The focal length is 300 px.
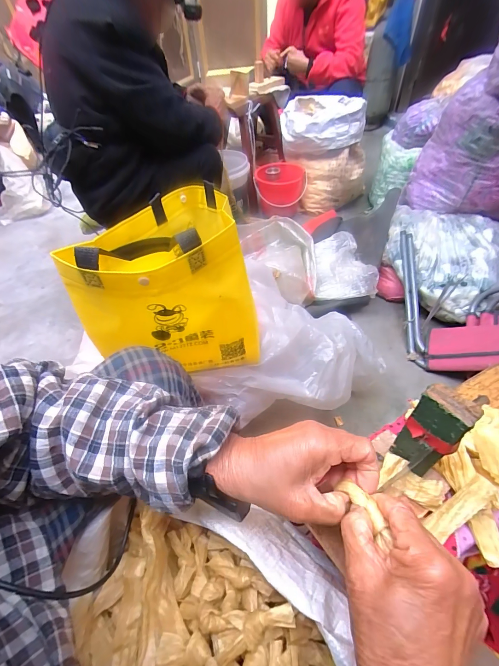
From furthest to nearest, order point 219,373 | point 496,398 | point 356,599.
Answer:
point 219,373
point 496,398
point 356,599

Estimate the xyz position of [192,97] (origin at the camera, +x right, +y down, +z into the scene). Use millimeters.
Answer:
(-196, -804, 1035)

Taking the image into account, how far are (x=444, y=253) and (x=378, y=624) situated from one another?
39.18 inches

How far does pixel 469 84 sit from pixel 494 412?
1066 millimetres

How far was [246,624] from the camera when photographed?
270 mm

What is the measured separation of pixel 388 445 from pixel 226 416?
19.8 cm

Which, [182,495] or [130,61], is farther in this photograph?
[130,61]

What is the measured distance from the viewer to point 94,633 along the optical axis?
31.1cm

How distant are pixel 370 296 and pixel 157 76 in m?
0.829

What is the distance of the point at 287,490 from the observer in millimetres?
227

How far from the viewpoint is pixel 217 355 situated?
47.9 cm

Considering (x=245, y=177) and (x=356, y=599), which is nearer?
(x=356, y=599)

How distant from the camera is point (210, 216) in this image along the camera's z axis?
49.0 cm

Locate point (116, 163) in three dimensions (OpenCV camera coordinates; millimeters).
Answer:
(-380, -483, 862)

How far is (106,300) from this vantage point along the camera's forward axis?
34.3cm

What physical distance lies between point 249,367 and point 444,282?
70.6 cm

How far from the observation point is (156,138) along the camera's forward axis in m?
0.841

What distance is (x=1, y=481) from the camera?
240 millimetres

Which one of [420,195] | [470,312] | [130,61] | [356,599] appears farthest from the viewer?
[420,195]

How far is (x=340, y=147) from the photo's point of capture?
4.158 ft

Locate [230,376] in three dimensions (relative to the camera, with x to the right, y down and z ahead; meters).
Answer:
(-0.030, 0.071, 0.494)

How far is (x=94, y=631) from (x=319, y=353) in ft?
1.536
